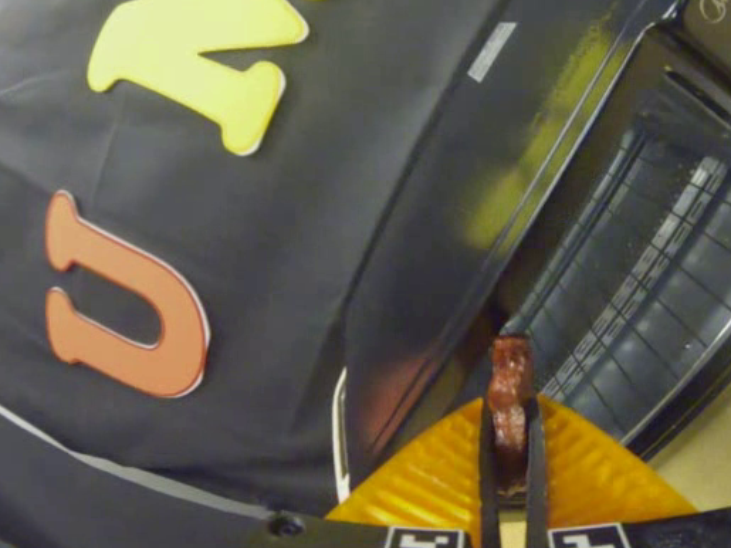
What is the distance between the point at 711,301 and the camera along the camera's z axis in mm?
217

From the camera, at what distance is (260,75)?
47.8cm

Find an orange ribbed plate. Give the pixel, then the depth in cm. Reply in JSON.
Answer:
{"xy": [429, 491], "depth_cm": 9.0}

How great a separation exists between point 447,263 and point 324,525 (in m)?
0.143

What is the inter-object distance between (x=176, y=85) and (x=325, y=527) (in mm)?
567

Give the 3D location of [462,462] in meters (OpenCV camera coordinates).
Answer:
(0.020, 0.053, 0.102)

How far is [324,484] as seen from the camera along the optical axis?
76.3 centimetres

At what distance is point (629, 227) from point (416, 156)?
270 mm

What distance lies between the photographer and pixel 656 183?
0.288 metres

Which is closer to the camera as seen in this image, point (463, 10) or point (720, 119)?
point (720, 119)

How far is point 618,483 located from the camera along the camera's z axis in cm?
7.8

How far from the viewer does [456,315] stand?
6.51 inches

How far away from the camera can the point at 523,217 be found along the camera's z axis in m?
0.139

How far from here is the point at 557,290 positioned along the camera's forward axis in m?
0.365

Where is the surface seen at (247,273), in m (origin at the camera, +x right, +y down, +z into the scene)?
(-0.155, 0.002, 0.582)

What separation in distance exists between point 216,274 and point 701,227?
545mm

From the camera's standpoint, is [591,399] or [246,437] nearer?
[591,399]

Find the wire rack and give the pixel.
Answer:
[684,271]

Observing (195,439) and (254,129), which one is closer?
(254,129)
